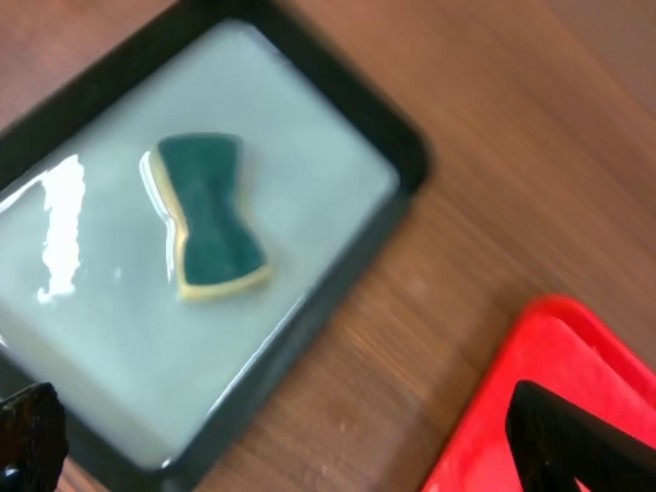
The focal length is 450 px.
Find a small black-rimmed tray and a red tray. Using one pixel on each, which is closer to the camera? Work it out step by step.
Small black-rimmed tray: at (91, 287), depth ≈ 25.1 cm
Red tray: at (564, 352), depth ≈ 33.4 cm
Depths: 25.1 < 33.4
Closer to the camera: small black-rimmed tray
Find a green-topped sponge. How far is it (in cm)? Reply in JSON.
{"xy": [217, 259], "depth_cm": 24.5}
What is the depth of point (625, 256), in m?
0.379
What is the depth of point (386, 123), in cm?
30.2
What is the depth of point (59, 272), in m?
0.248
